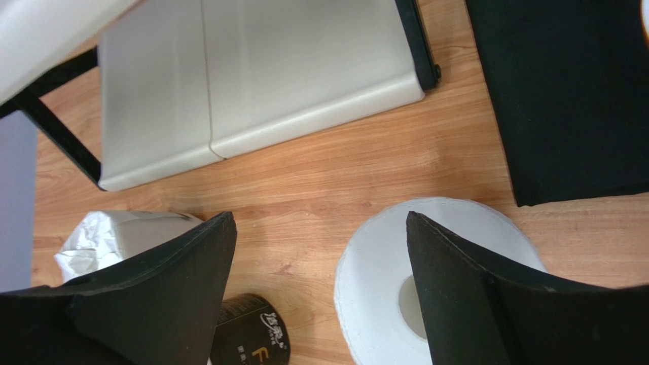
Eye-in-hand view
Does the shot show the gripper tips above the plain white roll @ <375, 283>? yep
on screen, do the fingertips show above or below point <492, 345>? above
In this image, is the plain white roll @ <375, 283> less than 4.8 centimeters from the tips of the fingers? nope
